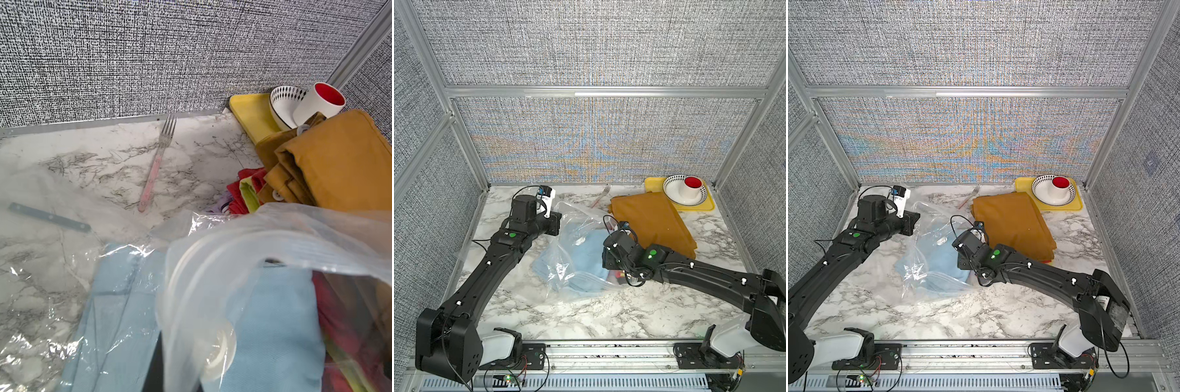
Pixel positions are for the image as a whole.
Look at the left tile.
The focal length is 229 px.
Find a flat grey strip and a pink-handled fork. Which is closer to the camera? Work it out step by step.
Flat grey strip: pixel (48, 216), depth ≈ 33.1 cm
Pink-handled fork: pixel (157, 167), depth ≈ 42.2 cm
Depths: 33.1 < 42.2
Closer: flat grey strip
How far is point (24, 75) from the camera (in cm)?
36.6
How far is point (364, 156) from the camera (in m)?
0.286
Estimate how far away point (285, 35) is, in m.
0.506
